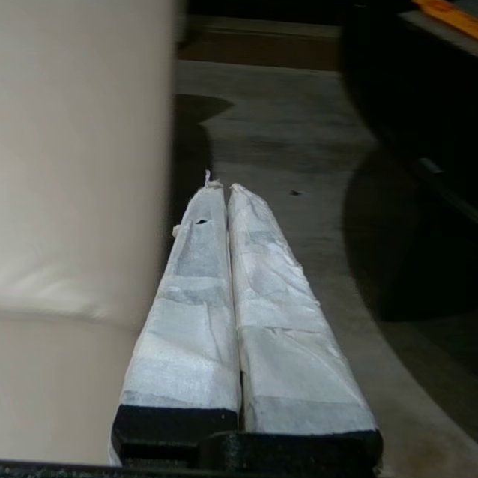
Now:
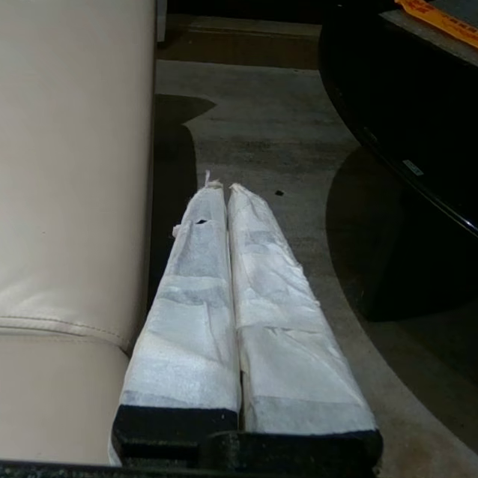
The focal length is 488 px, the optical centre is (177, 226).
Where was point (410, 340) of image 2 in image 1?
[426, 341]
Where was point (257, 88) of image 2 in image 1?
[274, 88]
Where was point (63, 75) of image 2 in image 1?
[85, 71]
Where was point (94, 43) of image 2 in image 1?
[115, 41]
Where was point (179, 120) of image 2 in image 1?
[196, 120]
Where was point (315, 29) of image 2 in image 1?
[334, 30]
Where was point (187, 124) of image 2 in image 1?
[204, 124]
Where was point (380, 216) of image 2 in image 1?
[396, 217]
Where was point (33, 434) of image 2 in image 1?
[55, 414]
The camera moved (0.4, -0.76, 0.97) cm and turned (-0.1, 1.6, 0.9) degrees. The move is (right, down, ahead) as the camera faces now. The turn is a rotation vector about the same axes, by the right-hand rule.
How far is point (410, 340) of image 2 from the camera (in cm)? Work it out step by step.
Same point in image 1: (426, 341)
Lens distortion: small
Corrected for the turn = (426, 341) rotated by (0.1, -1.6, -0.9) degrees = (411, 335)
Disparity in y = 335 − 340 = -5 px, too small to triangulate
Depth by eye ≈ 87.3 cm
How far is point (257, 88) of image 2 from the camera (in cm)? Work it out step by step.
Same point in image 1: (274, 88)
Lens distortion: small
Corrected for the turn = (274, 88) rotated by (0.1, -1.6, -0.9) degrees = (258, 86)
Disparity in y = 86 − 88 = -2 px, too small to triangulate
Depth by eye ≈ 144.7 cm
